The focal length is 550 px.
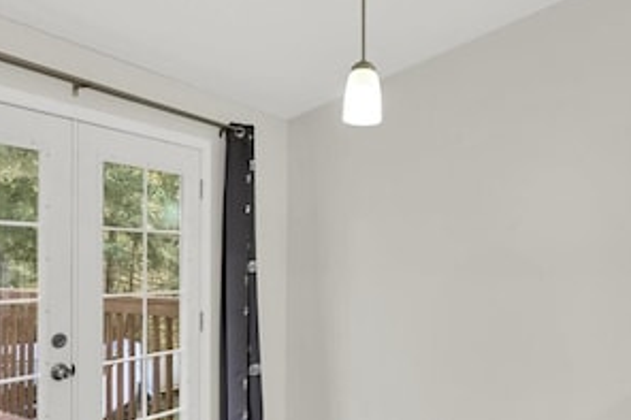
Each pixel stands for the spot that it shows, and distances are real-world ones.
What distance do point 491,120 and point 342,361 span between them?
5.59 feet

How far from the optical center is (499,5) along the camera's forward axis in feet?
9.25

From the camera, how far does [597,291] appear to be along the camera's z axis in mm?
2601

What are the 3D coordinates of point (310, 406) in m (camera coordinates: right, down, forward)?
(-0.02, 1.31, 3.50)

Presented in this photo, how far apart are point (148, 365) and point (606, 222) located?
95.3 inches

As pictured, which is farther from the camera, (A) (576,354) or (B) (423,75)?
(B) (423,75)

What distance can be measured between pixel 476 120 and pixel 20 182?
225 cm

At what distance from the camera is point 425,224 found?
10.3 ft

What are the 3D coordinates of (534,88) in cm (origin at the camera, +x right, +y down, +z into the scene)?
(117, -63, 289)

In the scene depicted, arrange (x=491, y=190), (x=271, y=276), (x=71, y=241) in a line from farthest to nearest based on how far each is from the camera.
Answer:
1. (x=271, y=276)
2. (x=491, y=190)
3. (x=71, y=241)

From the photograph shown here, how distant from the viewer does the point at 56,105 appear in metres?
2.47

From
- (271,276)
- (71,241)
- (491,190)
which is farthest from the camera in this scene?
(271,276)

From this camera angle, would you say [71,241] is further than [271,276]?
No

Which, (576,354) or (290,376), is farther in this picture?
(290,376)

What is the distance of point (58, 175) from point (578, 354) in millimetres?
2589

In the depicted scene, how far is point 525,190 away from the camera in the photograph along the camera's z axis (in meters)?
2.85

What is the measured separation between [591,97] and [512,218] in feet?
2.34

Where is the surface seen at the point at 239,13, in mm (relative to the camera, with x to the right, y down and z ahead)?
(-327, -872, 2603)

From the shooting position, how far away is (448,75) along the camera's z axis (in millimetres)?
3153

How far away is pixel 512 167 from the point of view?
2.90 metres

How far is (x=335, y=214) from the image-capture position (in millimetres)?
3488

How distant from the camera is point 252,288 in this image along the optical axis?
320 centimetres

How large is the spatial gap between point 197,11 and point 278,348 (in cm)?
210
